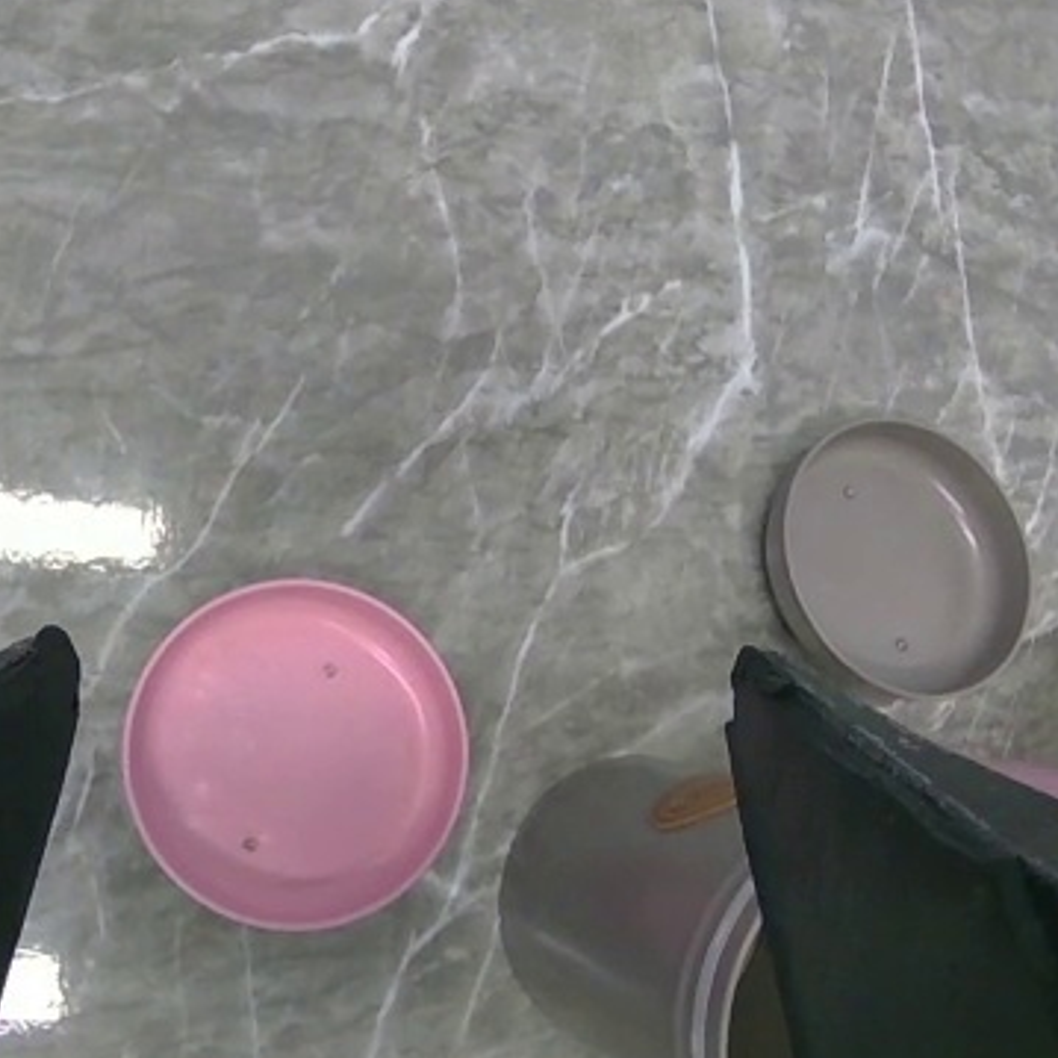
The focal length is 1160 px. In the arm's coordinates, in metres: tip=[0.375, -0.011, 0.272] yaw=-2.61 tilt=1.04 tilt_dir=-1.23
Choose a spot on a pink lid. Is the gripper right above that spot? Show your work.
Pink lid: pixel (293, 747)
Where the gripper would land: (208, 672)
Error right in the image ≈ 0.028 m
Error up in the image ≈ -0.025 m
Image right, in the arm's axes = (cos(yaw), sin(yaw)) = (cos(-2.61), sin(-2.61)) = (-0.862, -0.507)
Image up, in the arm's axes = (-sin(yaw), cos(yaw)) = (0.507, -0.862)
Move = error right * image right + error up * image up = 0.028 * (-0.862, -0.507) + (-0.025) * (0.507, -0.862) = (-0.037, 0.007) m
New position = tip + move = (0.375, -0.011) + (-0.037, 0.007) = (0.338, -0.004) m
Length of the move = sqrt((-0.037)^2 + 0.007^2) = 0.038 m
Lined up (within 0.02 m)? 0.038 >= 0.02, so no
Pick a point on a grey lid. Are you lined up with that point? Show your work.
Grey lid: pixel (897, 555)
Where the gripper would land: (208, 672)
Error right in the image ≈ 0.272 m
Error up in the image ≈ 0.050 m
Image right, in the arm's axes = (cos(yaw), sin(yaw)) = (cos(-2.61), sin(-2.61)) = (-0.862, -0.507)
Image up, in the arm's axes = (-sin(yaw), cos(yaw)) = (0.507, -0.862)
Move = error right * image right + error up * image up = 0.272 * (-0.862, -0.507) + 0.050 * (0.507, -0.862) = (-0.209, -0.181) m
New position = tip + move = (0.375, -0.011) + (-0.209, -0.181) = (0.166, -0.192) m
Length of the move = sqrt((-0.209)^2 + (-0.181)^2) = 0.276 m
Lined up (within 0.02 m)? 0.276 >= 0.02, so no
